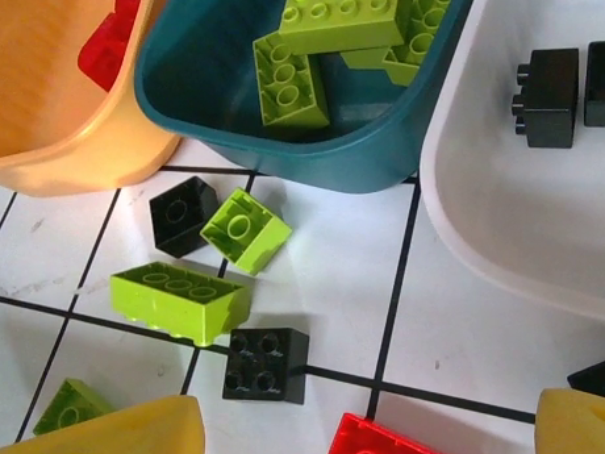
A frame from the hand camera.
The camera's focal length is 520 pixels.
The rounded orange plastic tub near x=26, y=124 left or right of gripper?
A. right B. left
B
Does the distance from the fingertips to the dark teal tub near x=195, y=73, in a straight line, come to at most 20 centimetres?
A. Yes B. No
B
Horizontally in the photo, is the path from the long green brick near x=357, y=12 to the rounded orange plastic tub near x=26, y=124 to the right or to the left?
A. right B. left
B
